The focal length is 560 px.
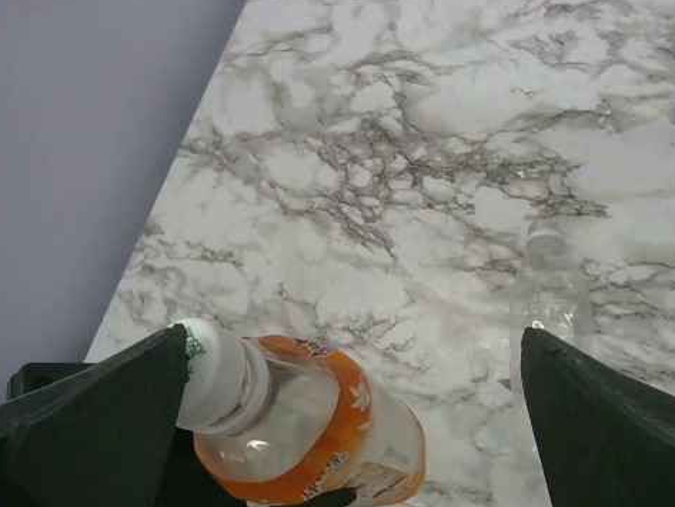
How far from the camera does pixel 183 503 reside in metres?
0.250

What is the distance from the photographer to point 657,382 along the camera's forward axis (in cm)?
41.9

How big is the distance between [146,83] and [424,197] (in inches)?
16.71

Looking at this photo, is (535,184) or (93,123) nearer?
(535,184)

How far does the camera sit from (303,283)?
612 mm

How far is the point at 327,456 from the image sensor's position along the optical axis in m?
0.193

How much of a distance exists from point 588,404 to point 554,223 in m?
0.423

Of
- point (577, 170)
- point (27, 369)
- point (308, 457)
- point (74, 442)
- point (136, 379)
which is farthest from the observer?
point (577, 170)

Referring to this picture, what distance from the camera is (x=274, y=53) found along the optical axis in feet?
2.442

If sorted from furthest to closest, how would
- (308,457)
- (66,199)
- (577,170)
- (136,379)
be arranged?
(66,199) > (577,170) > (308,457) > (136,379)

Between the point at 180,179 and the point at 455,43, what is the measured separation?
0.390m

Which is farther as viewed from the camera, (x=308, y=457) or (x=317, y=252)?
(x=317, y=252)

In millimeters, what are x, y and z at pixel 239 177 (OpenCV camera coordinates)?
(-121, -93, 706)

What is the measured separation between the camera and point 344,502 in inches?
8.29

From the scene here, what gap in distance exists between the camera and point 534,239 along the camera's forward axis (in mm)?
482

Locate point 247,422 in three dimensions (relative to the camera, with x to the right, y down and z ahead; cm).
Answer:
(-2.7, 5.1, 16.9)

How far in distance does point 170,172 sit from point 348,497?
641 mm

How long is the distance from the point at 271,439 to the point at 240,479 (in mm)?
21

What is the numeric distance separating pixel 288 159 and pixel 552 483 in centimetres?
58.9

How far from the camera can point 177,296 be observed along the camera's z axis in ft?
2.279

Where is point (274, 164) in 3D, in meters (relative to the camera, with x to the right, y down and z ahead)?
(-0.075, -0.106, 0.684)

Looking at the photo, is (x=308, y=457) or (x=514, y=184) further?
(x=514, y=184)

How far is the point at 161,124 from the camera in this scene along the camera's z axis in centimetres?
79.4
